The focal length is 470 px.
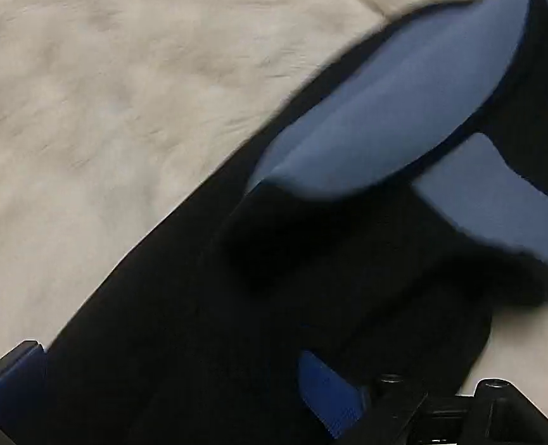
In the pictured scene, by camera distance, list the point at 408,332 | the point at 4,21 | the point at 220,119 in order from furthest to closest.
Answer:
the point at 4,21
the point at 220,119
the point at 408,332

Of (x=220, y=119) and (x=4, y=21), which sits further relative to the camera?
(x=4, y=21)

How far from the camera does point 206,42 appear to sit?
29.9 cm

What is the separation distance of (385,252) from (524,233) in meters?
0.06

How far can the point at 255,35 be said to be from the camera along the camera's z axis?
0.29 metres

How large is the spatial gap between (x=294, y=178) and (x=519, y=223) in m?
0.10

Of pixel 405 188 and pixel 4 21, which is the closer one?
pixel 405 188

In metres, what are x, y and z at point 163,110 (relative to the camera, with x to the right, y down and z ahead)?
(-0.064, -0.068, 0.275)

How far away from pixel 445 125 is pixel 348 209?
6.0 centimetres

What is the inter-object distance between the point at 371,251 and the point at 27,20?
0.32 meters

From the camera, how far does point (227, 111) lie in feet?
0.87

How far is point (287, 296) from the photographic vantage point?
182mm

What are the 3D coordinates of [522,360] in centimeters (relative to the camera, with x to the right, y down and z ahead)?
(10.7, 5.5, 17.5)

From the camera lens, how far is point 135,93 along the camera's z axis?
0.29 metres

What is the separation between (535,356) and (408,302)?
0.07 meters

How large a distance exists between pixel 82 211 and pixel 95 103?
8.4 cm

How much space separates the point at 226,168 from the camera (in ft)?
0.75

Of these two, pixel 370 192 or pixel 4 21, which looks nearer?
pixel 370 192

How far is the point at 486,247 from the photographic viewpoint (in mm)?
180

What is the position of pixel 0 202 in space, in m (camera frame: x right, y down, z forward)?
(-0.158, -0.013, 0.244)

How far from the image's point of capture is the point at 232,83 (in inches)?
10.87

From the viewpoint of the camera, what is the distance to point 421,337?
0.17m

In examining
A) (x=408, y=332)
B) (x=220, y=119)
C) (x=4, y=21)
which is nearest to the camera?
(x=408, y=332)
